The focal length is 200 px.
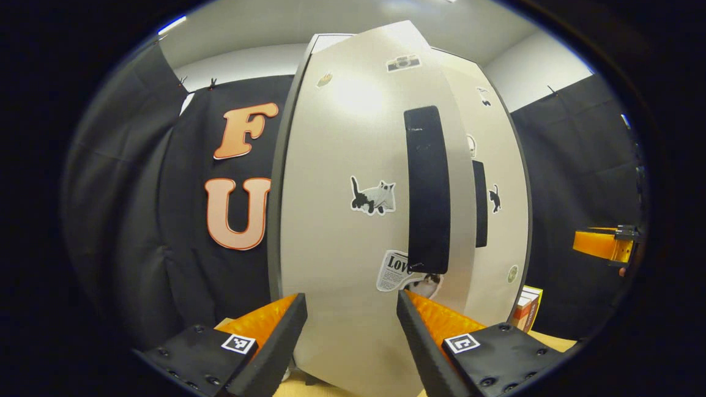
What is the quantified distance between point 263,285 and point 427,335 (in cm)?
83.7

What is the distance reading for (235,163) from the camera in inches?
28.57

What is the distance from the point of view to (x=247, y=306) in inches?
26.85

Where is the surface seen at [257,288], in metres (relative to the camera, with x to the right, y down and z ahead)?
(-0.416, 0.442, 0.699)

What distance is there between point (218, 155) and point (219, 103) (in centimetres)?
34.4

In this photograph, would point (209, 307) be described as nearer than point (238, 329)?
No

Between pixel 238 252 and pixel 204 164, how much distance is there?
1.575ft

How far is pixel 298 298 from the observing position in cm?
13.4

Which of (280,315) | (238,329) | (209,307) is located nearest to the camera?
(238,329)

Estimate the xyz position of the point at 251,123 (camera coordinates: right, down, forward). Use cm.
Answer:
(-47.4, -40.7, 76.9)

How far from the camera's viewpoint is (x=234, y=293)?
668 millimetres

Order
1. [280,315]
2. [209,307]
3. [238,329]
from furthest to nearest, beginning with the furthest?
[209,307] > [280,315] > [238,329]

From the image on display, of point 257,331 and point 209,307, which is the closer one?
point 257,331

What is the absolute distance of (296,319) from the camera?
111 millimetres

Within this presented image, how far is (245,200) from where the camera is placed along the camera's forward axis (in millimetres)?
729

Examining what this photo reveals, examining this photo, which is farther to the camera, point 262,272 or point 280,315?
point 262,272

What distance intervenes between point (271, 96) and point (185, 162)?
551 mm

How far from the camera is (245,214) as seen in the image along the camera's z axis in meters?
0.73

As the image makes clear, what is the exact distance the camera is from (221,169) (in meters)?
0.71

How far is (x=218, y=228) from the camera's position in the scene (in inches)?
27.18

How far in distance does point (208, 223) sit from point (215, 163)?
0.30 m

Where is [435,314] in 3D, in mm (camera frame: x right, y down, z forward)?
(53, 83, 96)
